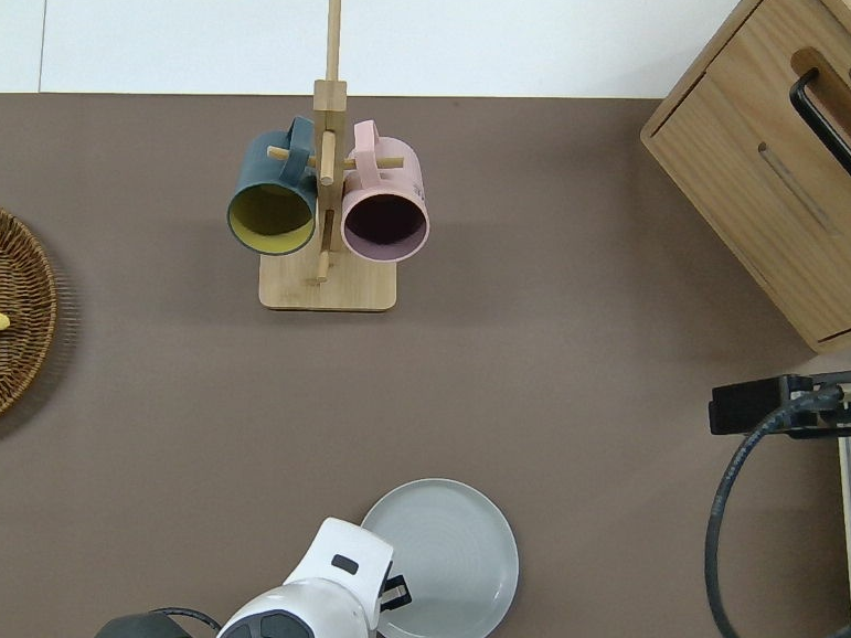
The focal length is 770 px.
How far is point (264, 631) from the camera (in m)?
0.47
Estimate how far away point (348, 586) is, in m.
0.60
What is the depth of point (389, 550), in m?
0.62
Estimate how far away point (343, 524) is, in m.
0.63
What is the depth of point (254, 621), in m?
0.48
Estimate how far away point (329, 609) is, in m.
0.52
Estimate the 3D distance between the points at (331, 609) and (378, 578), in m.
0.09
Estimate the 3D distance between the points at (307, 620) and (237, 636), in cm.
4.4
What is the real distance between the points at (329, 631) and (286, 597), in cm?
3.6
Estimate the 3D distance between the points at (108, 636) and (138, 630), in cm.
2.0
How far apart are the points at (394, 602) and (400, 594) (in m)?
0.01
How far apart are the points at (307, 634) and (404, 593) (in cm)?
25.7
